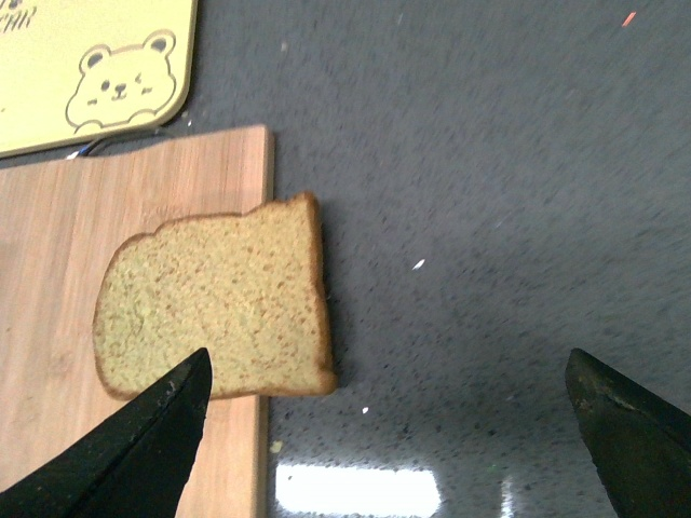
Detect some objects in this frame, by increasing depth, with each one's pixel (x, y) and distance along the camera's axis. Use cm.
1. bread slice: [248, 289]; 24.6 cm
2. wooden cutting board: [63, 221]; 31.6 cm
3. yellow bear board: [71, 70]; 38.3 cm

